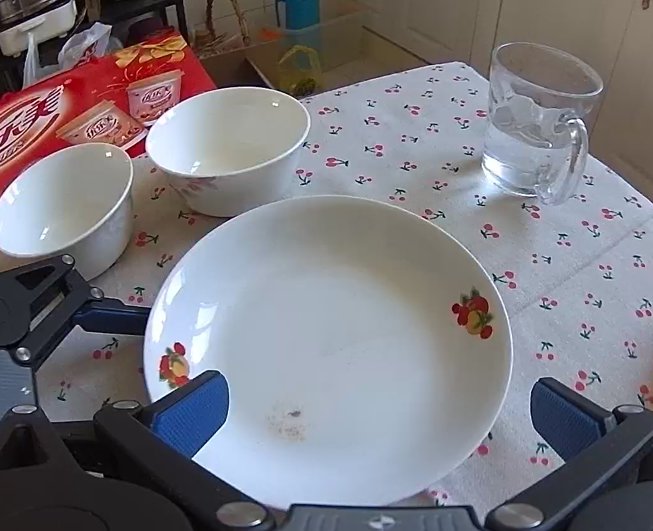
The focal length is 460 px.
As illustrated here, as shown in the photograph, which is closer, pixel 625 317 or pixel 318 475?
pixel 318 475

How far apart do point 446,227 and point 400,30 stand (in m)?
1.430

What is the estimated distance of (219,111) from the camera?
33.9cm

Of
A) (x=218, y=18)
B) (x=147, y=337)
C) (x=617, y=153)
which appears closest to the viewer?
(x=147, y=337)

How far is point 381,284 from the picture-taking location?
279 millimetres

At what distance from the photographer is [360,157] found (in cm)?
36.0

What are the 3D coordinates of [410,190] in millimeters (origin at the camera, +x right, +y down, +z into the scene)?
(60, -55, 336)

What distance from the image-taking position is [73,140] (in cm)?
45.7

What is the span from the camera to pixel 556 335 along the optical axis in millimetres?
251

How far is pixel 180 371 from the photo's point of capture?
0.224 m

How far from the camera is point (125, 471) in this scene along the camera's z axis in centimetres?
7.9

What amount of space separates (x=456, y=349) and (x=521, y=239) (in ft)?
0.353

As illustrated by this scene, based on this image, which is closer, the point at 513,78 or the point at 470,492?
the point at 470,492

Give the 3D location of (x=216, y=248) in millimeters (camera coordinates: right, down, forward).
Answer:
(-63, -10, 265)

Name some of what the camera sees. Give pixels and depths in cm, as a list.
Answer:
- red carton [57, 121]: 49.0 cm

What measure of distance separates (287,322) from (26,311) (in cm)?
14.3

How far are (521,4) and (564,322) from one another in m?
1.090

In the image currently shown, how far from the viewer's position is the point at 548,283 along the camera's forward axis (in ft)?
0.902
